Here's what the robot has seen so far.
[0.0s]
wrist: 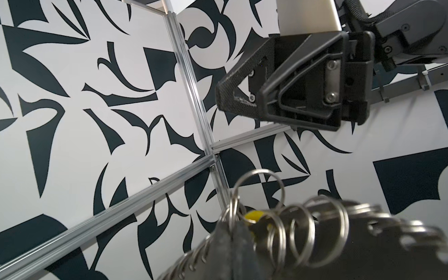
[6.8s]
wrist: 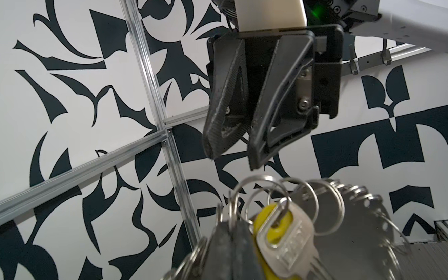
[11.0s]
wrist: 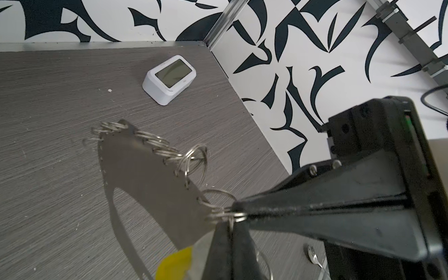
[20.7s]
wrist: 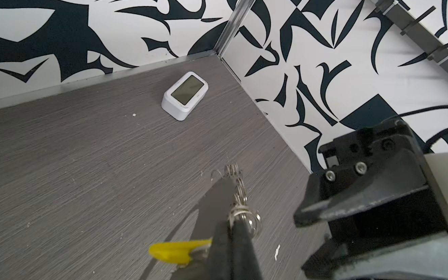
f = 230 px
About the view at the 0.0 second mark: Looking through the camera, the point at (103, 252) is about five hundred six millimetres away.
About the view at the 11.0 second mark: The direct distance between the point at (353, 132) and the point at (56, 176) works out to four hundred twelve millimetres.
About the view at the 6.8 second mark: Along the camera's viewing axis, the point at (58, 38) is five hundred twenty millimetres out.
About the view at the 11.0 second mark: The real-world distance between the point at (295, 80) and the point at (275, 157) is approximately two hundred thirty-five millimetres.
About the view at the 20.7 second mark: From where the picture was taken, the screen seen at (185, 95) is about five hundred ninety-nine millimetres away.
